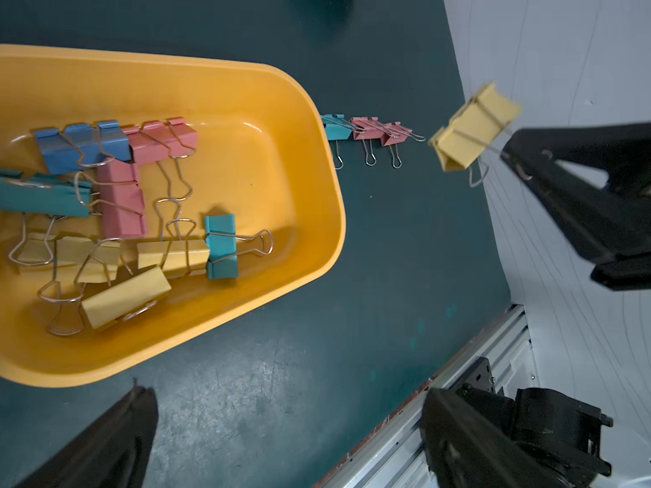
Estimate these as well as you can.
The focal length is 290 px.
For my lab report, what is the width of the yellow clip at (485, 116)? 2.7 centimeters
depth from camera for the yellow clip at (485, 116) 17.7 centimeters
